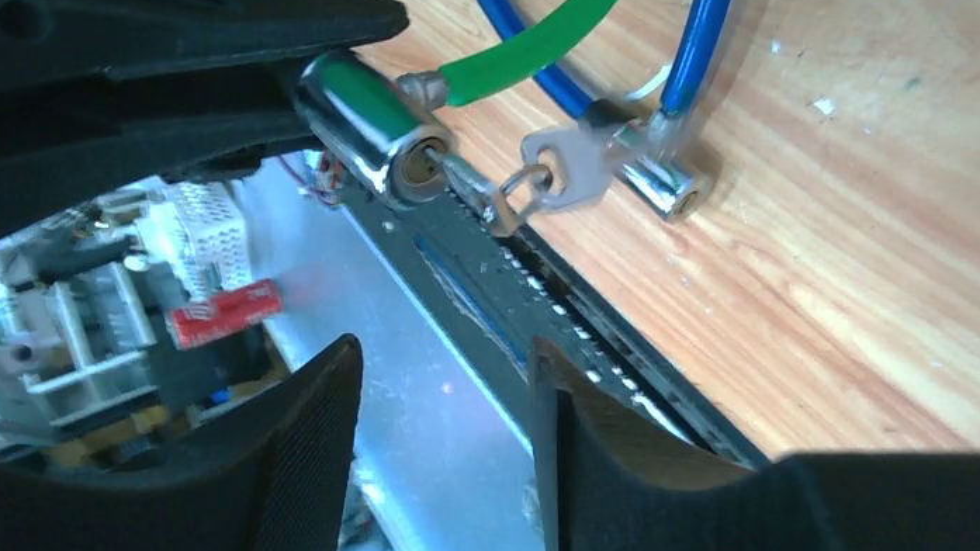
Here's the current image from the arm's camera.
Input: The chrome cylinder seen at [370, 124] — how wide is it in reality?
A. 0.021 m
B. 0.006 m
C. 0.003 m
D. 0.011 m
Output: A.
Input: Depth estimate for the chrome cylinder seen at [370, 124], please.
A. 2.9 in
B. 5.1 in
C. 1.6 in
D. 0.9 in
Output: B.
